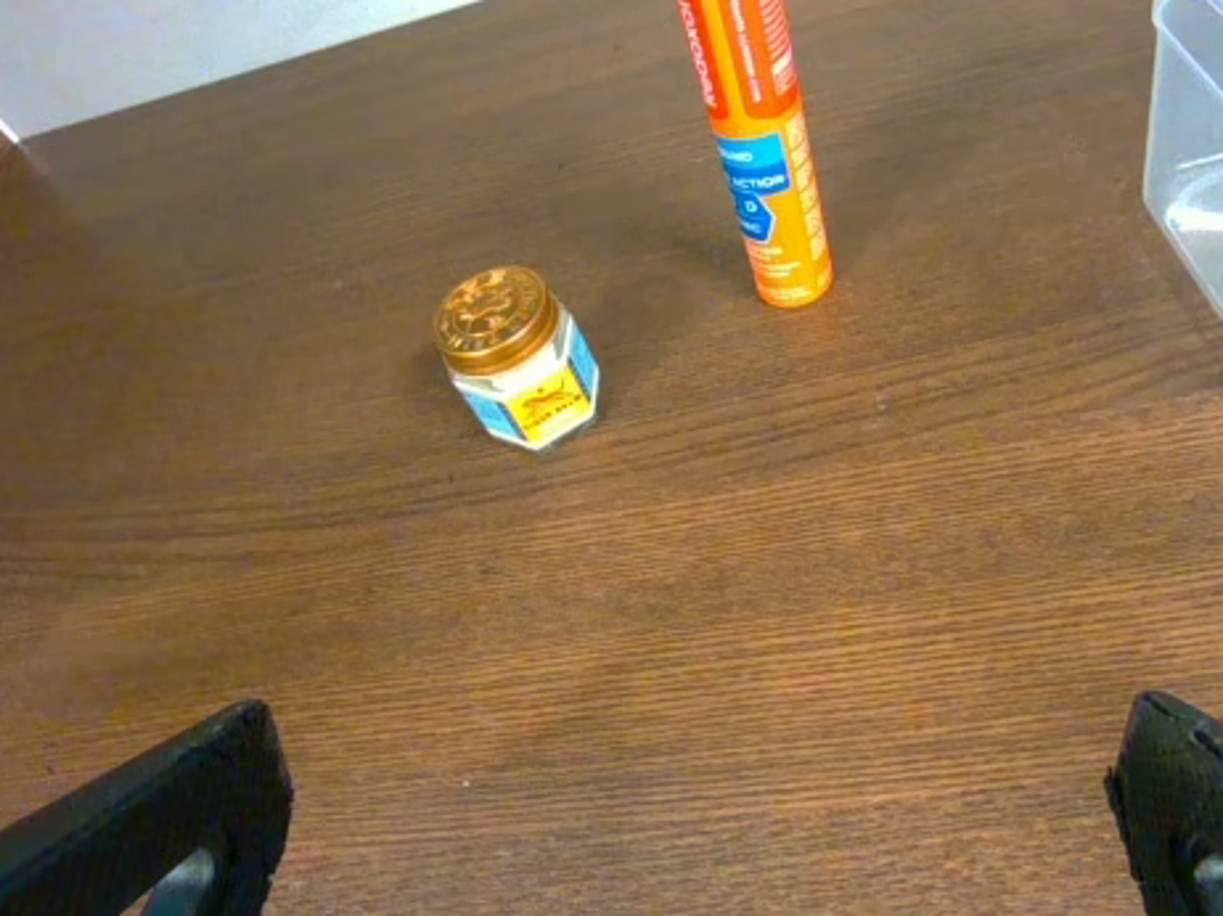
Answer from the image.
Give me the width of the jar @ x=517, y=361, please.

It's about 4.2 cm across.

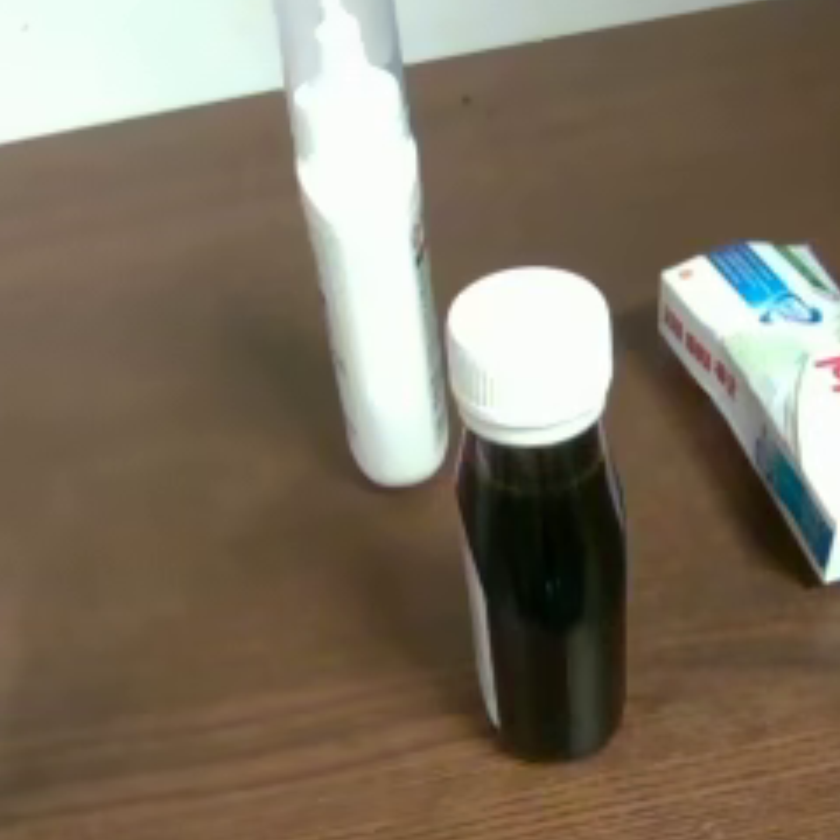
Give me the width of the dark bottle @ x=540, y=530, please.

It's about 3.2 cm across.

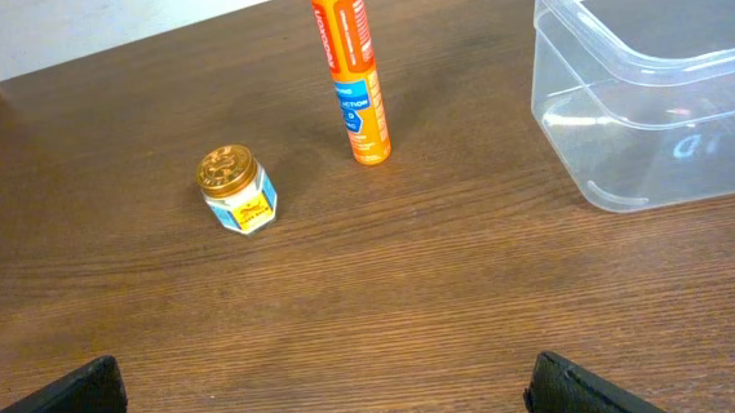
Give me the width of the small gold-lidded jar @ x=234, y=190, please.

It's about 4.3 cm across.

